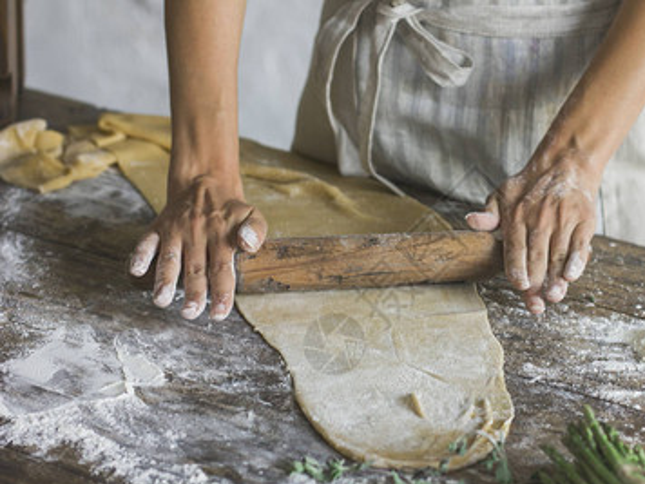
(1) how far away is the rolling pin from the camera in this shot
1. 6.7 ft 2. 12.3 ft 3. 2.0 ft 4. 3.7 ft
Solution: 4
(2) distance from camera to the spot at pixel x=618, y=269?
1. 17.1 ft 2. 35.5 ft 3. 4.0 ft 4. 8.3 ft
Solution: 3
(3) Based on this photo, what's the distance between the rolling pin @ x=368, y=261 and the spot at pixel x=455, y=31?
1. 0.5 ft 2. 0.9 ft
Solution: 2
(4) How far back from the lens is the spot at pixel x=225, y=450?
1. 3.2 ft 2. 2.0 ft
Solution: 1
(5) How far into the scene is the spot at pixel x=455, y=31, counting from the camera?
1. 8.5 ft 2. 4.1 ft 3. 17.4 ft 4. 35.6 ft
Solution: 2
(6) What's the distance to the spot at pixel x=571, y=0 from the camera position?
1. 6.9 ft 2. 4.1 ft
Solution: 2
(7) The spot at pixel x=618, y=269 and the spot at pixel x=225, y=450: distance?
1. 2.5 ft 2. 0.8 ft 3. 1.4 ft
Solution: 3
